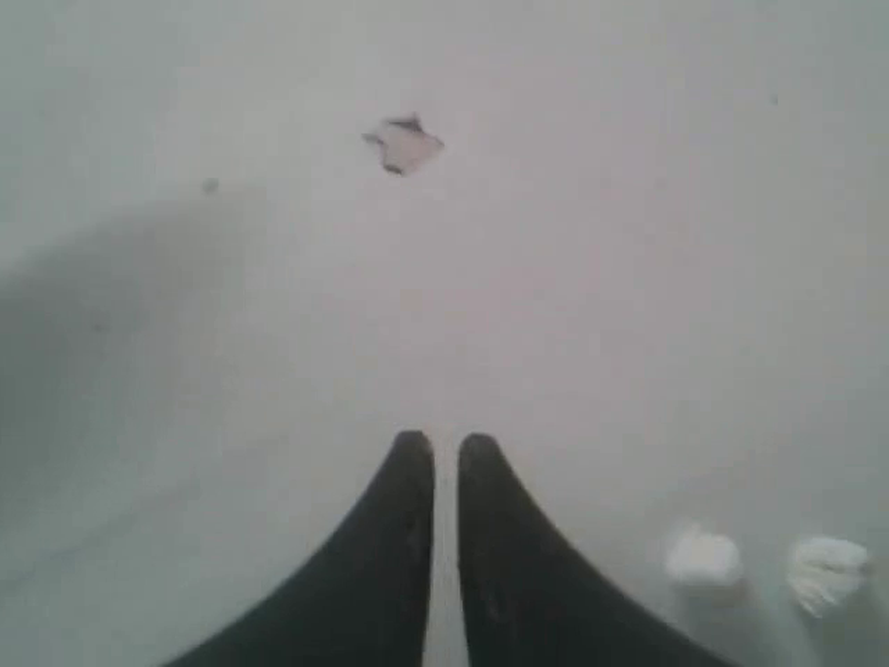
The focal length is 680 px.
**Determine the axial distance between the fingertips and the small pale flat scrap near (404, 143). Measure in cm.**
Roughly 14.1 cm.

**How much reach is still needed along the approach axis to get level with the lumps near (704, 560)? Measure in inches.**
Around 2.5 in forward.

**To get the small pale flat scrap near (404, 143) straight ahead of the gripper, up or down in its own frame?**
It's up in the gripper's frame.

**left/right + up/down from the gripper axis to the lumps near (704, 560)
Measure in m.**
Go 0.079 m right and 0.072 m down.

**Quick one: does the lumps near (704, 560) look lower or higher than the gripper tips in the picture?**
In the picture, the lumps near (704, 560) appears lower than the gripper tips.

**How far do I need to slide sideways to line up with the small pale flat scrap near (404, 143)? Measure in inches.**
My estimate is 0.5 in left.

